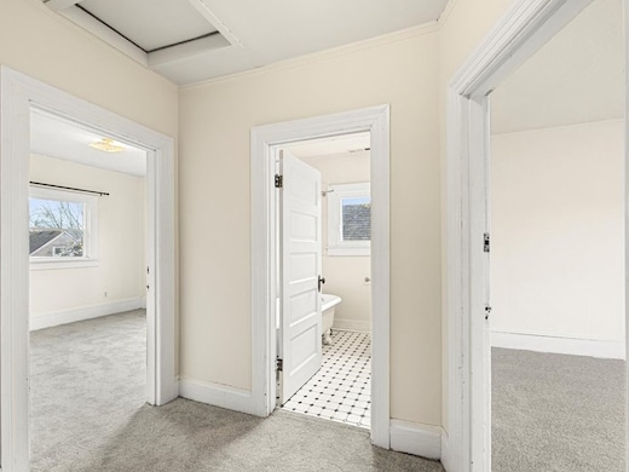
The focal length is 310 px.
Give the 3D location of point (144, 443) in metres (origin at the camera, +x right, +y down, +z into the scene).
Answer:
(-1.01, 1.24, 1.86)

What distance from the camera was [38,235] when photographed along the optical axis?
15.9 feet

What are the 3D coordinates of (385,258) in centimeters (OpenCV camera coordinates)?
(42, 13, 179)

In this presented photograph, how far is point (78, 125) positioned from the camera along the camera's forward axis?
6.37 ft

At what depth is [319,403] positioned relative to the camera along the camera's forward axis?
2293 mm

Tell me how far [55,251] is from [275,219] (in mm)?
4685

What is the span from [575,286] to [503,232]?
923 mm

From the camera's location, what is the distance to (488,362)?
54.0 inches

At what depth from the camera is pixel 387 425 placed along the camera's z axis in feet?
5.71

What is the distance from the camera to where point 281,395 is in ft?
7.38

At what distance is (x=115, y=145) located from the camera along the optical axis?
12.6ft

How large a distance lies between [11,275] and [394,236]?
6.47 feet

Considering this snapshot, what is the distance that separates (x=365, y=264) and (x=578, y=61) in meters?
2.95

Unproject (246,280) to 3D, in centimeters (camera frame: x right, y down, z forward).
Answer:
(-48, 32, 223)

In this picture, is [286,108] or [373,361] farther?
[286,108]

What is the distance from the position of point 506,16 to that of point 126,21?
207cm

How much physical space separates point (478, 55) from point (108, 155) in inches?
207

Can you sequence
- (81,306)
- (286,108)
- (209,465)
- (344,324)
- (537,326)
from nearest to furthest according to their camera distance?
(209,465) < (286,108) < (537,326) < (344,324) < (81,306)

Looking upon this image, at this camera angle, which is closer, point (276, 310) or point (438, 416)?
point (438, 416)

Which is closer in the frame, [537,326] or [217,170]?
[217,170]

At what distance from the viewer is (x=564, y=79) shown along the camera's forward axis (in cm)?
235

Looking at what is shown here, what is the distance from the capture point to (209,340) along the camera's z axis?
2.34 m

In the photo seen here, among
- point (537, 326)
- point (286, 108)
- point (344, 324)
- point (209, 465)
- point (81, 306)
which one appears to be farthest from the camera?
point (81, 306)
